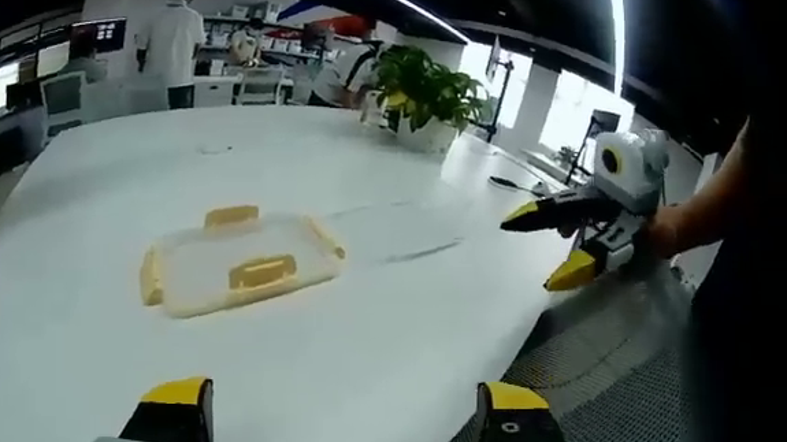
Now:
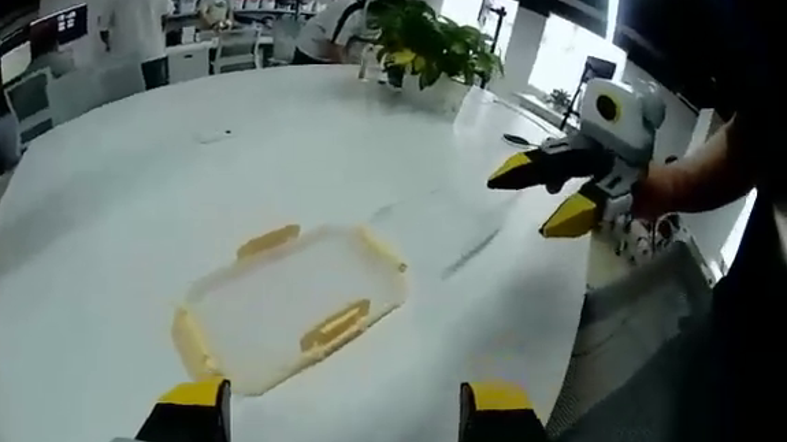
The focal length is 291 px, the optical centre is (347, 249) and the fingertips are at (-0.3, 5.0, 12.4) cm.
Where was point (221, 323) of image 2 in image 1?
[177, 265]
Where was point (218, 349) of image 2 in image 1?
[168, 281]
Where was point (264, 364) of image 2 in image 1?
[199, 297]
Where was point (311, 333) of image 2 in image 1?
[236, 270]
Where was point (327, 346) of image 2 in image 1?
[254, 290]
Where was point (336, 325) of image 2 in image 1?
[259, 269]
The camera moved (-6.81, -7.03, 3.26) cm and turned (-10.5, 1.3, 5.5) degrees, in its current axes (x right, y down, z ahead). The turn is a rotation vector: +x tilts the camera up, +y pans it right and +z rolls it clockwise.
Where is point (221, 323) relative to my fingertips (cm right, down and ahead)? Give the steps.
Same point in image 1: (177, 265)
Lens distortion: significant, but it mostly cancels in the depth
With the camera's turn undone = (177, 265) rotated by (10.5, -1.3, -5.5) degrees = (168, 228)
Disparity in y = 228 - 323 = -95 px
Pixels from centre = 228 - 249 = -21 px
Depth = (focal length * move down - pixels from centre * move ahead) / disparity = (291 * (-7.03) - (-21) * 3.26) / (-95) = (-2045.73 - (-68.46)) / (-95) = -1977.27 / (-95) = 20.8 cm
Right of the camera: about -9.9 cm
Down from the camera: about 5.8 cm
Offset = (right, down, depth) - fingertips = (-9.9, 5.8, 20.8) - (-0.3, 5.0, 12.4) = (-9.6, 0.8, 8.4) cm
Between the fingers? no
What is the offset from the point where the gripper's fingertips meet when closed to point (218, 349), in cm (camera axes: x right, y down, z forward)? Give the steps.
Same point in image 1: (168, 281)
Lens distortion: significant, but it mostly cancels in the depth
With the camera's turn undone = (168, 281) rotated by (10.5, -1.3, -5.5) degrees = (162, 245)
Disparity in y = 245 - 349 = -104 px
Pixels from centre = 245 - 249 = -4 px
Depth = (focal length * move down - pixels from centre * move ahead) / disparity = (291 * (-7.03) - (-4) * 3.26) / (-104) = (-2045.73 - (-13.04)) / (-104) = -2032.69 / (-104) = 19.5 cm
Right of the camera: about -9.8 cm
Down from the camera: about 7.6 cm
Offset = (right, down, depth) - fingertips = (-9.8, 7.6, 19.5) - (-0.3, 5.0, 12.4) = (-9.5, 2.6, 7.1) cm
Between the fingers? no
